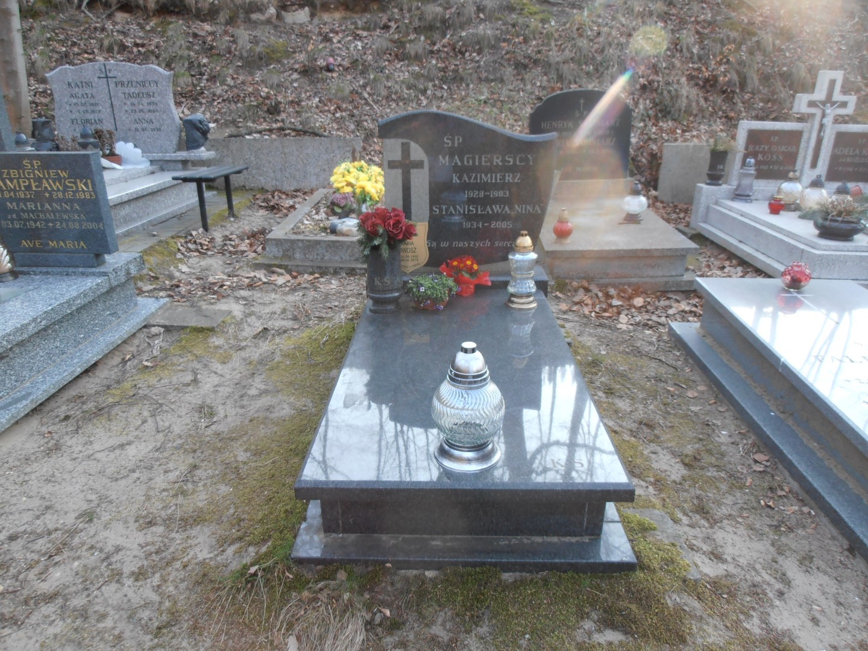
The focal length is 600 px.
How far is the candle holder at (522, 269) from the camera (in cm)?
285.1
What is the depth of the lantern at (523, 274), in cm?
285.1
